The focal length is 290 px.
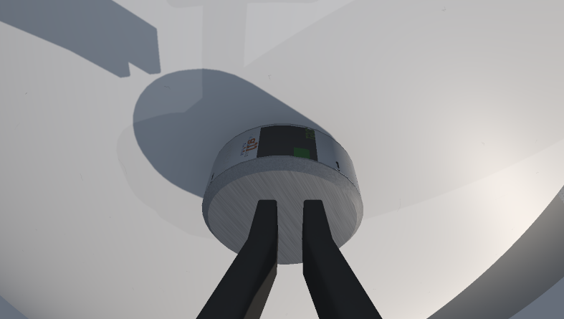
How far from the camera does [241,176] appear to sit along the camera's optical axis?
0.413 ft

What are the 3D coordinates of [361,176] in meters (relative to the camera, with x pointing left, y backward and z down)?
(-0.048, -0.171, 0.010)

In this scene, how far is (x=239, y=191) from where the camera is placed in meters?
0.132

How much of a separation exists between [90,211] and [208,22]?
18.6 cm

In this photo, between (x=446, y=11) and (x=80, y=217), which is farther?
(x=80, y=217)

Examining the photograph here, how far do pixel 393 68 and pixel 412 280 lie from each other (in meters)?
0.229

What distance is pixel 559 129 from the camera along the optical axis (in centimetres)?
14.2

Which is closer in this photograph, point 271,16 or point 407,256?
point 271,16

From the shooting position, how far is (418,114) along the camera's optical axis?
0.143m

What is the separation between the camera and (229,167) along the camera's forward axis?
129mm

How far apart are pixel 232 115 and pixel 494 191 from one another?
0.196 metres

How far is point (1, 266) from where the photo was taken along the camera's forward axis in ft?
1.151

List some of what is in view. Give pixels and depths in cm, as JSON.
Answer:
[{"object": "can", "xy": [284, 178], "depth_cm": 12.6}]

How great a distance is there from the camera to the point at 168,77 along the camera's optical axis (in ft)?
0.437

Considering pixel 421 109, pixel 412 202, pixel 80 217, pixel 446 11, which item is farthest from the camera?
pixel 80 217

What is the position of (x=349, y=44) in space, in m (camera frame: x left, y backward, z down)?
(-0.030, -0.122, -0.051)

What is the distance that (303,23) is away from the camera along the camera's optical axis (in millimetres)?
116

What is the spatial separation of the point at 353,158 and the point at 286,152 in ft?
0.175
